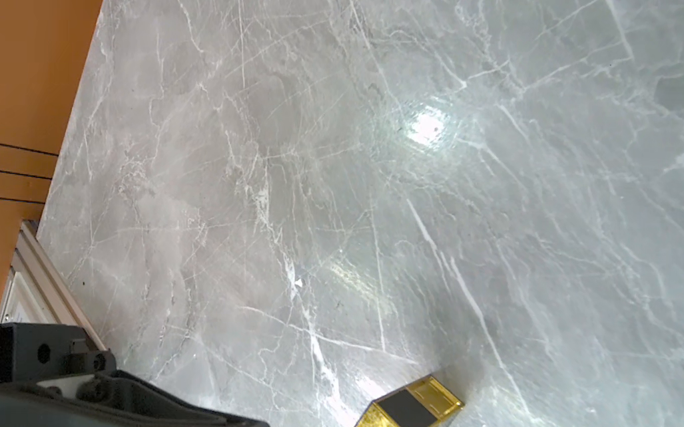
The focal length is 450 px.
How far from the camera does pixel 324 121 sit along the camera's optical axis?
323 millimetres

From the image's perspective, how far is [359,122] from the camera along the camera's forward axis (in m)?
0.309

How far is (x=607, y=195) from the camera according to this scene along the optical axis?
24.6 cm

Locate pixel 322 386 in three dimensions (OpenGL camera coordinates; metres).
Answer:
(-0.015, -0.110, -0.305)

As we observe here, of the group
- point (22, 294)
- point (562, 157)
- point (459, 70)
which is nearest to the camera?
point (562, 157)

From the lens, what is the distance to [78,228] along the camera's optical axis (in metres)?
0.472

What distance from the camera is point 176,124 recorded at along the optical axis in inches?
15.71

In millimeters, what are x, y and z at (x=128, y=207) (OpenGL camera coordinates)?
(-221, 7, -428)

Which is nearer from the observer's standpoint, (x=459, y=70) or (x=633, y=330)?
(x=633, y=330)

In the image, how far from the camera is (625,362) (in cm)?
23.6

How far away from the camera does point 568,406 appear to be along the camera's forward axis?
0.243m

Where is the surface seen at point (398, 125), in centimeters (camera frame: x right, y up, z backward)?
(3.1, 5.0, -29.7)

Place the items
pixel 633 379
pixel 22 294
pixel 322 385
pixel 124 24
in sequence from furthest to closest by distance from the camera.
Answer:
pixel 22 294 > pixel 124 24 > pixel 322 385 > pixel 633 379

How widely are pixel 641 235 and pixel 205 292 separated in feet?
0.913

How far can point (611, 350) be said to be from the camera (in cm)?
23.9

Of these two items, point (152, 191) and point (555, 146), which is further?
point (152, 191)

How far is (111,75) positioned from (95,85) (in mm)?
35

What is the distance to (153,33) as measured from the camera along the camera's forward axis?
0.426 meters

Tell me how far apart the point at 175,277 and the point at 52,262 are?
23.9 centimetres

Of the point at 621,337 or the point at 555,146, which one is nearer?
the point at 621,337

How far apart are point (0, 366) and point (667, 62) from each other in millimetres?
295

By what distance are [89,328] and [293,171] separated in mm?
305

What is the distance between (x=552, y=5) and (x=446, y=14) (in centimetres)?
5.2
